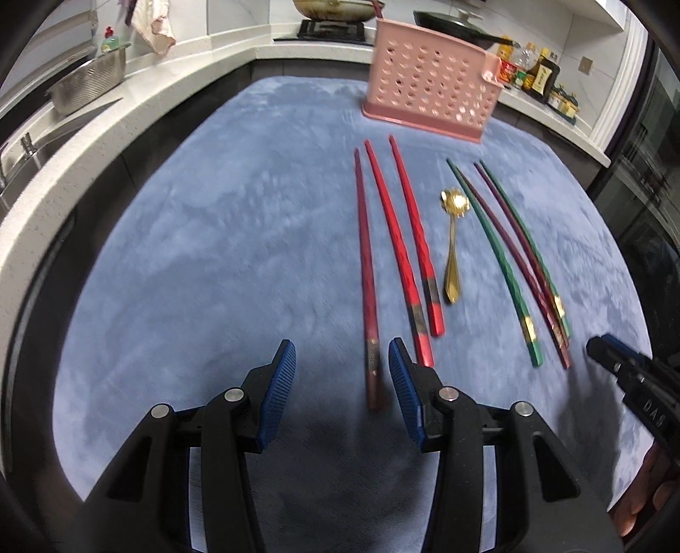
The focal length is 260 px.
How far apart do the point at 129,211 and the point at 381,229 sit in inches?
9.40

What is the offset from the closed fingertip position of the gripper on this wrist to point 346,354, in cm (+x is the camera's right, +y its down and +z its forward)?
(0.4, 1.0, 1.3)

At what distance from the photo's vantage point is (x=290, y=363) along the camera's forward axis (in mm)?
113

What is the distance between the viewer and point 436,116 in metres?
0.295

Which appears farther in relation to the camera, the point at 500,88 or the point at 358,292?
the point at 500,88

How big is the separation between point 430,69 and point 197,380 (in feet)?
1.275

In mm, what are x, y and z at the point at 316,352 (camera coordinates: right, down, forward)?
(-14, 43, 143)

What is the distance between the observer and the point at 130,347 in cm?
12.7

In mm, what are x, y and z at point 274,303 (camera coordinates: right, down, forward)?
(-41, 17, 156)

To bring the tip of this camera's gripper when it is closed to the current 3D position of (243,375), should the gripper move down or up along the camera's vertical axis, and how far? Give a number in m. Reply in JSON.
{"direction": "down", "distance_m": 0.020}

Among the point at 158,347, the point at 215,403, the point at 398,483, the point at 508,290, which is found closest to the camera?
the point at 215,403

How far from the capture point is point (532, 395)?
0.134m

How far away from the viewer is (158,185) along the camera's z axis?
21.0 cm

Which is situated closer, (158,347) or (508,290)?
(158,347)

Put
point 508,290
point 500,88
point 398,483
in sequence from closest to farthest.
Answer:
point 398,483 < point 508,290 < point 500,88

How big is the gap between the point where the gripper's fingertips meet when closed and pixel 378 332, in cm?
3.2

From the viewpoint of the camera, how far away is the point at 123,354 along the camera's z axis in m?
0.123

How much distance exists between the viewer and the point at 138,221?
18.3 centimetres

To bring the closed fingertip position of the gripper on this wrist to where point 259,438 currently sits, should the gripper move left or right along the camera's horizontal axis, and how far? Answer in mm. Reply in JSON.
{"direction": "left", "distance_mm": 23}

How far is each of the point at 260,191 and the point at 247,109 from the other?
207 millimetres

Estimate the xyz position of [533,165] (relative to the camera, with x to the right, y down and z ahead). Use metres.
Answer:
(0.329, -0.189, 0.327)

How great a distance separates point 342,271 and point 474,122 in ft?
1.042

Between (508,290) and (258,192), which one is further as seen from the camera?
(258,192)

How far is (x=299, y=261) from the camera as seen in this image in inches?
6.86

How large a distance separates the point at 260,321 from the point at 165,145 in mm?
364

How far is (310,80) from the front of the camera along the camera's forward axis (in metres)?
0.404

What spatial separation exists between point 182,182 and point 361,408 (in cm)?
24.8
